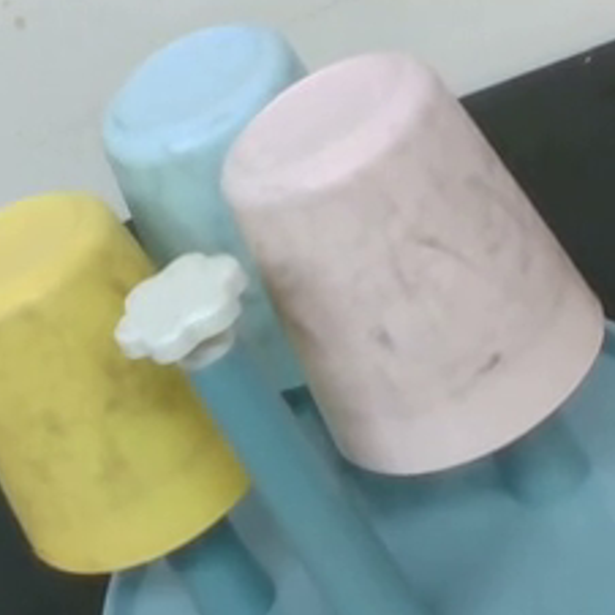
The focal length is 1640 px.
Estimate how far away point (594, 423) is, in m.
0.433
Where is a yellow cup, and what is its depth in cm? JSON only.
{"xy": [115, 466], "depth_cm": 38.3}
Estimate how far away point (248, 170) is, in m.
0.359
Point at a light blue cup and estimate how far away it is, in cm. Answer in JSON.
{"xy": [180, 107], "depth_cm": 40.0}
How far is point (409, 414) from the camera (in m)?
0.368
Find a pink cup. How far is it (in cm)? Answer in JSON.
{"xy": [442, 317], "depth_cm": 35.6}
